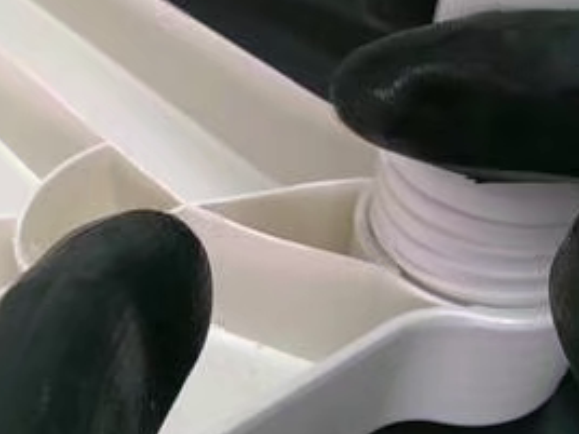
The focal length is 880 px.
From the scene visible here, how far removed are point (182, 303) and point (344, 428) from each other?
100 millimetres

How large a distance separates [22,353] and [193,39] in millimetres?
204

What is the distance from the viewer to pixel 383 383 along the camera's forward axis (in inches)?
7.23

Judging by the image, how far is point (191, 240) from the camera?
97 mm

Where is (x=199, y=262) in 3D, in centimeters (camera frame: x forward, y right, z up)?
(9.9, -1.0, -0.5)

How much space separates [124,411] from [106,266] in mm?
15

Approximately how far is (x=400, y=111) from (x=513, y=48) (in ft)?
0.066

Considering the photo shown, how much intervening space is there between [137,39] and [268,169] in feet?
0.225

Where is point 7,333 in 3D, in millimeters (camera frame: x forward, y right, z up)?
(70, -22, -9)

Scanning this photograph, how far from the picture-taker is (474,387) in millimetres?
190

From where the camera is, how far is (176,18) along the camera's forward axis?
26.5cm

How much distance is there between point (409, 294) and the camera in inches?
7.22

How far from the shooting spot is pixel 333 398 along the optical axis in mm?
172

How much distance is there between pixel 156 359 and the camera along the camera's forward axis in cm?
8.6

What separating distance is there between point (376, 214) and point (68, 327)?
0.125 m

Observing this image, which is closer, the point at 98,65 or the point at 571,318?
the point at 571,318

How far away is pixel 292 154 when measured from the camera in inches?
9.45

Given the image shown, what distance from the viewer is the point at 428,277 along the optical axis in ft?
0.597

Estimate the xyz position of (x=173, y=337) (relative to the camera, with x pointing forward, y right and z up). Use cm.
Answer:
(9.0, -1.2, -1.2)
